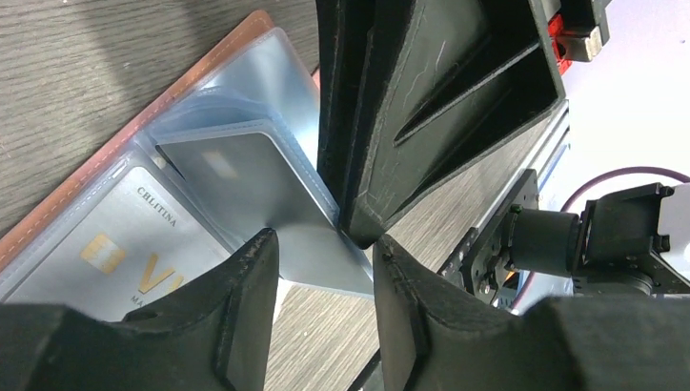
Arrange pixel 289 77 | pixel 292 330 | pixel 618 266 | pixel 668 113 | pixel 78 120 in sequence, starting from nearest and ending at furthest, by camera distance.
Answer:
1. pixel 78 120
2. pixel 289 77
3. pixel 292 330
4. pixel 618 266
5. pixel 668 113

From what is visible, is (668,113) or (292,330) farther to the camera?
(668,113)

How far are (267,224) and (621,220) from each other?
12.66 inches

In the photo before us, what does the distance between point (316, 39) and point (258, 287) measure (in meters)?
0.14

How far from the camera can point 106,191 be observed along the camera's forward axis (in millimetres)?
120

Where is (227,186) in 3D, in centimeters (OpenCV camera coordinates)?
(-3.9, -0.3, 13.5)

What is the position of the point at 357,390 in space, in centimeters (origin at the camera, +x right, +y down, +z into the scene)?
(0.8, 12.0, 25.5)

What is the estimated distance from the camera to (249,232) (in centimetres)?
15.3

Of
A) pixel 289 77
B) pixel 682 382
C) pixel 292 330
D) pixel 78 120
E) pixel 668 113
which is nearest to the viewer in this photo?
pixel 682 382

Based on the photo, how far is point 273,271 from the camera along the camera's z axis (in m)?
0.13

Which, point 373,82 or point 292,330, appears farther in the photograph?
point 292,330

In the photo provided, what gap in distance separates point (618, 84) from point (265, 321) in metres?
0.64

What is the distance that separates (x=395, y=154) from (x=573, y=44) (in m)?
0.06

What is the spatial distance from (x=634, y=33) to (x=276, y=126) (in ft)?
1.99

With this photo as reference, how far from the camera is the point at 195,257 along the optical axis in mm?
144

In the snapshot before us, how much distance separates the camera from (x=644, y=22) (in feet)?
1.71

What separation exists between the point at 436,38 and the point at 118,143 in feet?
0.34

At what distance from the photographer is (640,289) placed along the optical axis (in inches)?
12.76

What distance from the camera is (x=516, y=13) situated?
111mm

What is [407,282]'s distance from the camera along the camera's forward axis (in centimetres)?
9.4

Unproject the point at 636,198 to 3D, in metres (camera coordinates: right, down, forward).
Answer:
(0.239, 0.003, 0.344)

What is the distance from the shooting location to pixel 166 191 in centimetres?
13.4
